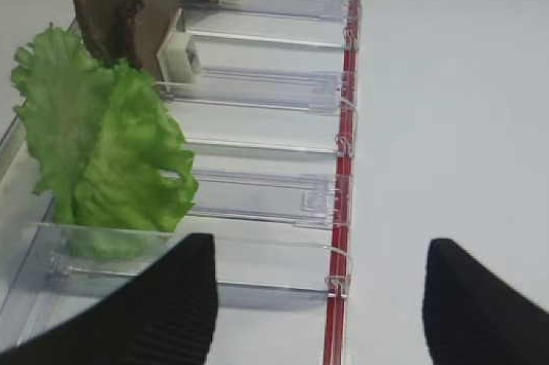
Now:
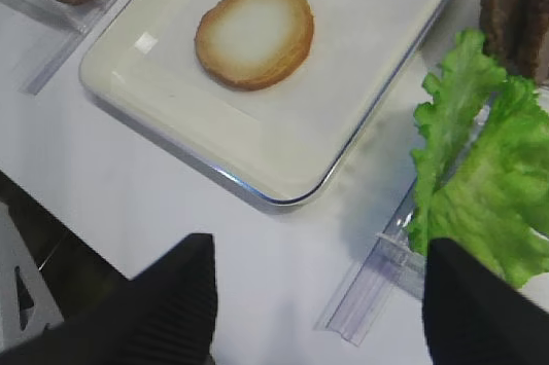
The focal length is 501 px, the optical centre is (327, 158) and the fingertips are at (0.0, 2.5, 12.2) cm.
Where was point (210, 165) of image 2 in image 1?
out of view
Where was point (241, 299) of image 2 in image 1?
out of view
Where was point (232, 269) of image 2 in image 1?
out of view
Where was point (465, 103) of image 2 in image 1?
[86, 106]
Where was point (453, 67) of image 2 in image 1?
[48, 52]
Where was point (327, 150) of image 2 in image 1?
out of view
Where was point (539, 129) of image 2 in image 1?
[134, 82]
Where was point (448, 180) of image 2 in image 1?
[86, 167]
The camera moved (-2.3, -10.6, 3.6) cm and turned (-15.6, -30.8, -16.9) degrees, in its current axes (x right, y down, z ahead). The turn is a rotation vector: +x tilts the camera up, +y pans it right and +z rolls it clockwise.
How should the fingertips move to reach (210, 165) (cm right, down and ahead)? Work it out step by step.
Match in image 1: out of view, so can't triangulate
Depth by eye: about 35.0 cm
Right of the camera = (x - centre x) * depth / focal length = (210 - 327) * 35.0 / 501 = -8.2 cm
Down from the camera = (y - centre y) * depth / focal length = (165 - 158) * 35.0 / 501 = 0.5 cm
Offset = (right, down, depth) - fingertips = (-8.2, 0.5, 35.0) - (0.0, 2.5, 12.2) = (-8.2, -2.0, 22.8) cm
Between the fingers? no
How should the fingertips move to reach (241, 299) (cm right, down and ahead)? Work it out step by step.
Match in image 1: out of view, so can't triangulate
Depth by eye: about 32.5 cm
Right of the camera = (x - centre x) * depth / focal length = (241 - 327) * 32.5 / 501 = -5.6 cm
Down from the camera = (y - centre y) * depth / focal length = (299 - 158) * 32.5 / 501 = 9.1 cm
Offset = (right, down, depth) - fingertips = (-5.6, 9.1, 32.5) - (0.0, 2.5, 12.2) = (-5.6, 6.6, 20.3) cm
Between the fingers? no
